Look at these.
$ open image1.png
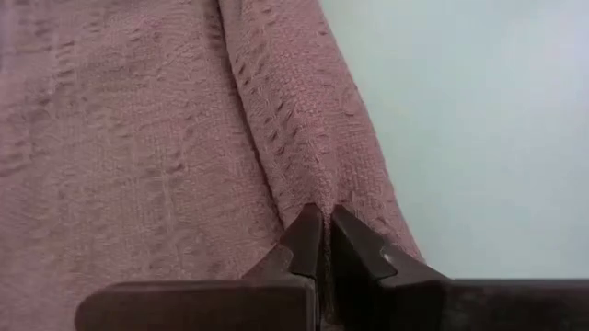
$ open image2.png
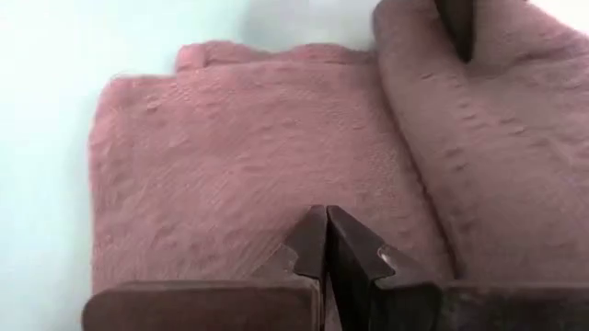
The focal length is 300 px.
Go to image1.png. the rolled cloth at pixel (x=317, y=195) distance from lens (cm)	11
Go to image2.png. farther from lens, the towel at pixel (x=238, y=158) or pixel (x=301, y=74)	pixel (x=301, y=74)
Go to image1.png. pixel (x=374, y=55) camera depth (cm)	16
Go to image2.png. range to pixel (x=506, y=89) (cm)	12
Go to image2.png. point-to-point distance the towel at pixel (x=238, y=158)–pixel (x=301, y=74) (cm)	5
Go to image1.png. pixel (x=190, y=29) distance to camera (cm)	16
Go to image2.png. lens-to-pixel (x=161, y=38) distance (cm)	16
